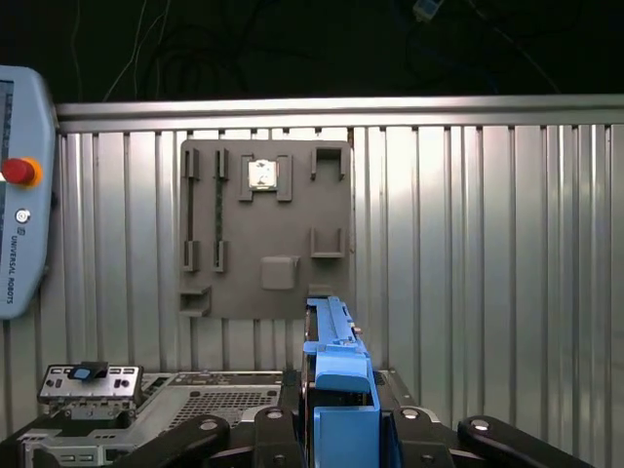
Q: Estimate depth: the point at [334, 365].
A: 132 millimetres or so.
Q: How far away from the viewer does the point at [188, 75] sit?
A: Looks like 1317 millimetres.
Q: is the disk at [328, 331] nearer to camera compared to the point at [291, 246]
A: yes
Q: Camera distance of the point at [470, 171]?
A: Approximately 476 millimetres.
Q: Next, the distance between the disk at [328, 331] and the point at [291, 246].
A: I get 297 millimetres.
